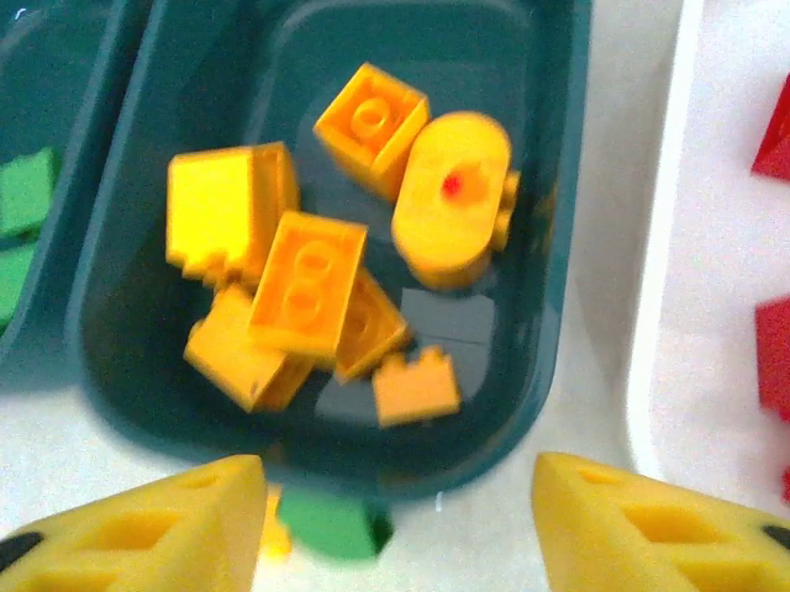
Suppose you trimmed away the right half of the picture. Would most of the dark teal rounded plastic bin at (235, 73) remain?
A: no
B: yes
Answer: B
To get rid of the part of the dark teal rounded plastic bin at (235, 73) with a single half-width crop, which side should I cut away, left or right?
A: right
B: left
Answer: B
